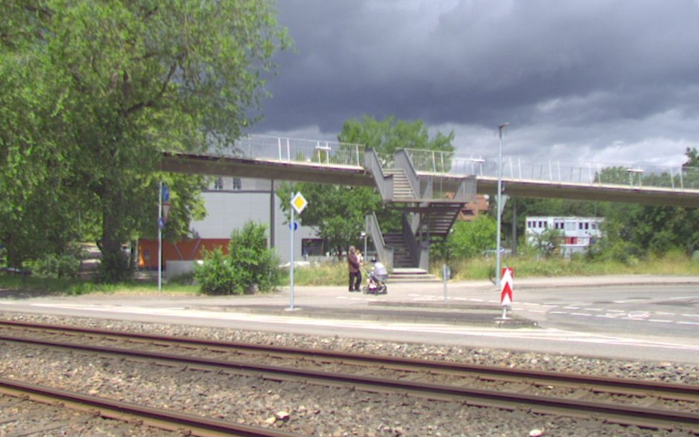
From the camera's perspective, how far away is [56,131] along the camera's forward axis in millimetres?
29303

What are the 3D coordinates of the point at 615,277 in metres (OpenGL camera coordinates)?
(11.59, -2.52, -34.99)

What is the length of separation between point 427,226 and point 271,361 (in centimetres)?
2500

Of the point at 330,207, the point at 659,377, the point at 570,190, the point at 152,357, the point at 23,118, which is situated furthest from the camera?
the point at 330,207

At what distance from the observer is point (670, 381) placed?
8311 millimetres

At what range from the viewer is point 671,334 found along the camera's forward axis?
14.8 m

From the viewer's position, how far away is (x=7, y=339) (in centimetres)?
1253

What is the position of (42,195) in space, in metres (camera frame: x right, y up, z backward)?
(-12.28, 0.91, -30.59)

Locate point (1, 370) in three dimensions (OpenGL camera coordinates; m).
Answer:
(-4.54, -1.92, -9.86)

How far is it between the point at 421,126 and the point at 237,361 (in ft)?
196

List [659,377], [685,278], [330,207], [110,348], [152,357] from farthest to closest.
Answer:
[330,207]
[685,278]
[110,348]
[152,357]
[659,377]

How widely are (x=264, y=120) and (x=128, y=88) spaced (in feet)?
19.5

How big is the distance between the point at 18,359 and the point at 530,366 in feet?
23.1

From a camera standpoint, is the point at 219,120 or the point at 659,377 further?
the point at 219,120

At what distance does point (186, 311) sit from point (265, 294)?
7.39m

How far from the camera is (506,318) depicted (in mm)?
17348

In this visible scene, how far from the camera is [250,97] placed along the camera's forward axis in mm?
33123

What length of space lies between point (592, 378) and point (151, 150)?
26953 mm

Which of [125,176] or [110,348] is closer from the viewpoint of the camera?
[110,348]

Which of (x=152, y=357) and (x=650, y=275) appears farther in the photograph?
(x=650, y=275)

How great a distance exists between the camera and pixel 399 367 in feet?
31.5

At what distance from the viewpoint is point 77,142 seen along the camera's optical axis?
3054 cm

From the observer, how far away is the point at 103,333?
13.3m
